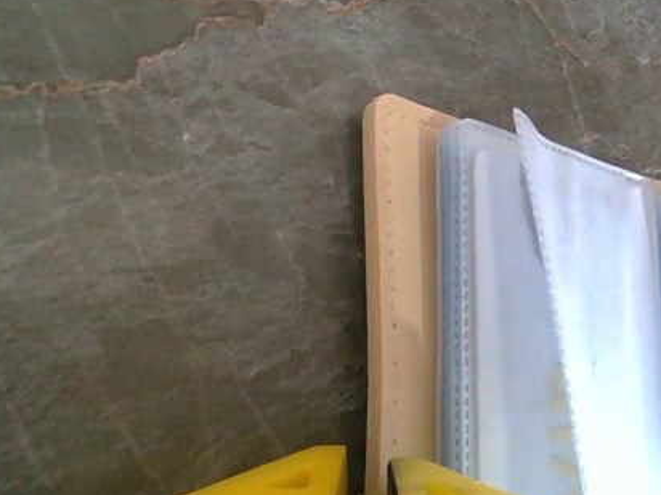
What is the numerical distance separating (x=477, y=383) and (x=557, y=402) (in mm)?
20

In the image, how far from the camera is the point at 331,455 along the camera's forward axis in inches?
3.62

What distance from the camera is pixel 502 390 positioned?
10.3cm

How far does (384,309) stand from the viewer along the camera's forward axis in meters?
0.099

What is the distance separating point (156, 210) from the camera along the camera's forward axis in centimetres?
9.1

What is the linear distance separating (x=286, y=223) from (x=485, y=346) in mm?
38

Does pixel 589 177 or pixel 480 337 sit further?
pixel 589 177

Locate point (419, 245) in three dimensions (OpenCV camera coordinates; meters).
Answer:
(0.015, 0.000, 0.104)

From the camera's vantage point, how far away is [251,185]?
0.100 m

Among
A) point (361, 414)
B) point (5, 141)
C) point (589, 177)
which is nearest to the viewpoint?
point (5, 141)

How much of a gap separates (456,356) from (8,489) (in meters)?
0.065

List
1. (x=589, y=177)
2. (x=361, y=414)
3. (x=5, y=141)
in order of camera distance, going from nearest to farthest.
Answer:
(x=5, y=141) < (x=361, y=414) < (x=589, y=177)

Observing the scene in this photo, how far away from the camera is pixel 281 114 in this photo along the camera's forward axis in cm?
10.5

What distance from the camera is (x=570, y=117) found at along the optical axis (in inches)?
5.74

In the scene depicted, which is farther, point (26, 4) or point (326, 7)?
point (326, 7)

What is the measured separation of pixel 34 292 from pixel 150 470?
0.091ft

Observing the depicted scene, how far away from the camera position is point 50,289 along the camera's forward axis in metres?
0.082

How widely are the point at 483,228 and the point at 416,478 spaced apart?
0.044 meters

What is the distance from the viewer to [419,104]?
0.398ft

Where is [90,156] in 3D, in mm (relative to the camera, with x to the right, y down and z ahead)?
(-33, -12, 88)

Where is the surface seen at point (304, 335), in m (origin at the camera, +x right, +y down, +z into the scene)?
(-0.004, 0.014, 0.100)

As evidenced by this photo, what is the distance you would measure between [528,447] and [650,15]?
0.435 feet
